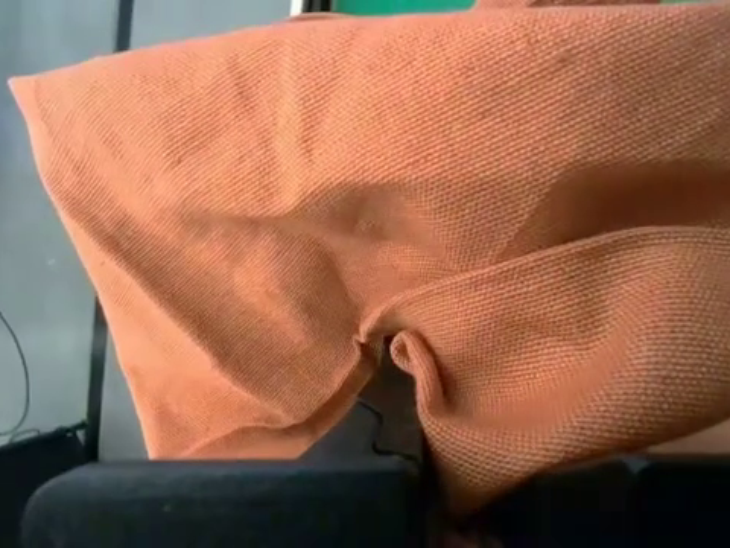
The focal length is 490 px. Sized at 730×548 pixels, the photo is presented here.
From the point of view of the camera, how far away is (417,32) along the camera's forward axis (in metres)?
0.082

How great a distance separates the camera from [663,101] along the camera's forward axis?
0.072 m

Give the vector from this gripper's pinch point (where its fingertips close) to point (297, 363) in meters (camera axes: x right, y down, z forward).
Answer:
(-0.030, 0.000, 0.001)

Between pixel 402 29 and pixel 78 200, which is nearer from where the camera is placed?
pixel 402 29

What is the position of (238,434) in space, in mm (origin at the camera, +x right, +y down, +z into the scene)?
(-31, 39, 119)

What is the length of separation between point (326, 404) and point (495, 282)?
0.166 ft

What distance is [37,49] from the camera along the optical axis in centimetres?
191.1

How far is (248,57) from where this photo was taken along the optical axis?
0.096 meters

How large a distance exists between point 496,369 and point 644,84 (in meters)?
0.050

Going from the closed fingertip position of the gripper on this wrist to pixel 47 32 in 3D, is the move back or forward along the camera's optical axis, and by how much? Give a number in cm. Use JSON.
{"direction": "forward", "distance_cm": 177.8}

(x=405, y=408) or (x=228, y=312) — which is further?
(x=228, y=312)

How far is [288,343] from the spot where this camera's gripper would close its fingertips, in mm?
32

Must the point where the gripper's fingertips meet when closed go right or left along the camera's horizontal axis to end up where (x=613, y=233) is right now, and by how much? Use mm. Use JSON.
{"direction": "right", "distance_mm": 25}

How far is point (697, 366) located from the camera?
66 mm

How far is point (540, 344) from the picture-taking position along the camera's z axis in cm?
7.9

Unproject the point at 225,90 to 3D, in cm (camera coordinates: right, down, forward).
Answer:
(-2.7, -3.6, 9.8)

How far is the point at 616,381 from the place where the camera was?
6.8cm

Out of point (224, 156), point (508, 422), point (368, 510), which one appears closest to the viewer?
point (368, 510)

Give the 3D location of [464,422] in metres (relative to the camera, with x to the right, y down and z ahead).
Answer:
(0.014, 0.021, 0.070)

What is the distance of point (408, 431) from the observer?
0.064m

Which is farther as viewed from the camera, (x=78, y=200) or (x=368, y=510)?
(x=78, y=200)

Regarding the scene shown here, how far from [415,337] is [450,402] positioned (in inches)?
0.57

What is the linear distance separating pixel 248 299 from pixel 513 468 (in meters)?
0.069

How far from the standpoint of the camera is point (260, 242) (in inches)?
4.06

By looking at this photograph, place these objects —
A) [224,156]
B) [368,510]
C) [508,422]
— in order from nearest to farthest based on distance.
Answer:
[368,510] < [508,422] < [224,156]

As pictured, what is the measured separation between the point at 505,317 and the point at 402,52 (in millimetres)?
47
